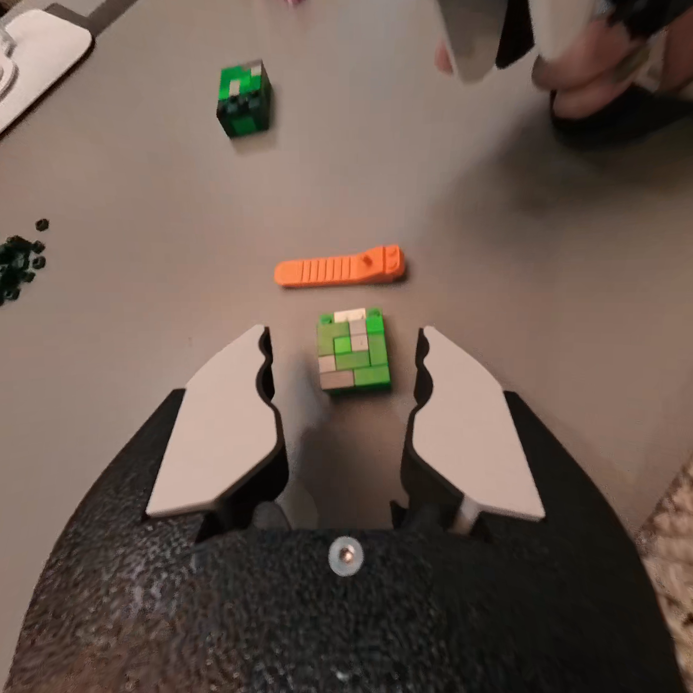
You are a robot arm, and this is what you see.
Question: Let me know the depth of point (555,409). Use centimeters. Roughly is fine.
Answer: Looks like 13 centimeters.

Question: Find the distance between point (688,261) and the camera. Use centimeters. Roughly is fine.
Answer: 14 centimeters, roughly.

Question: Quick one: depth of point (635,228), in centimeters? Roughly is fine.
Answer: Roughly 15 centimeters.

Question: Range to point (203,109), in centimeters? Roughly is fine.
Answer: Its depth is about 24 centimeters.

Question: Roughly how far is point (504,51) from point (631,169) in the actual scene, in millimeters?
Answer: My estimate is 91 millimeters.

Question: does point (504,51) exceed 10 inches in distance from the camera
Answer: no

